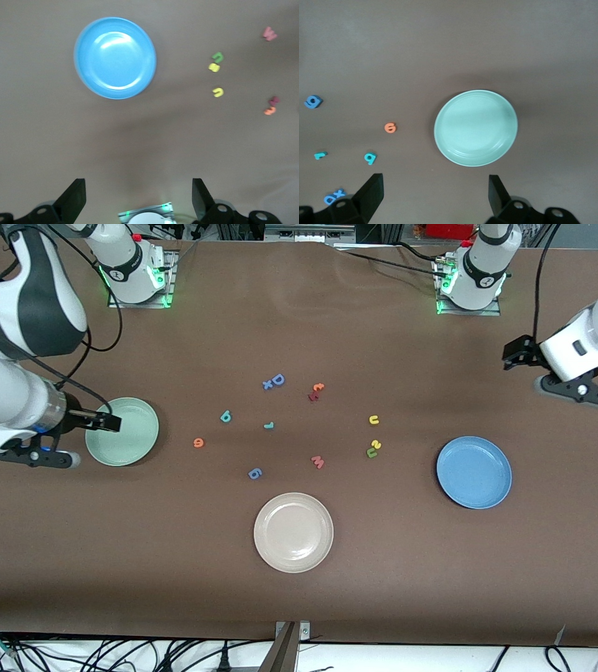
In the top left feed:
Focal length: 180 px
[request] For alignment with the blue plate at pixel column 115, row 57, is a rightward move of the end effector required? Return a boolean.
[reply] false
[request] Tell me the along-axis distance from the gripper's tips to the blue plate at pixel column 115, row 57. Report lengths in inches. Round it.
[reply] approximately 12 inches
